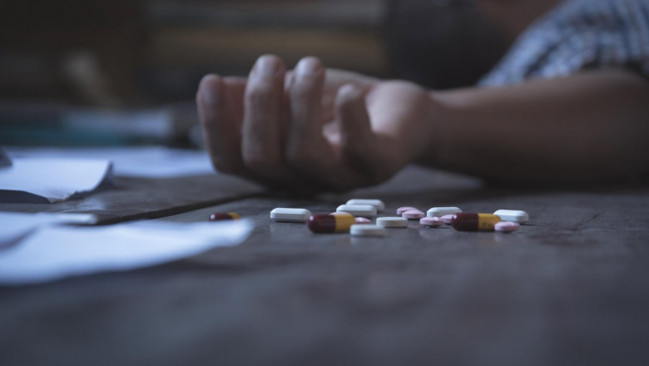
The pill at pixel (474, 222) and the oval white pill at pixel (289, 215) sit about 0.073 metres from each other.
From the camera's viewpoint, the farther of point (304, 150) and the oval white pill at pixel (289, 215) is point (304, 150).
In this photo, of point (373, 157) and the pill at pixel (474, 222), the more distant one is point (373, 157).
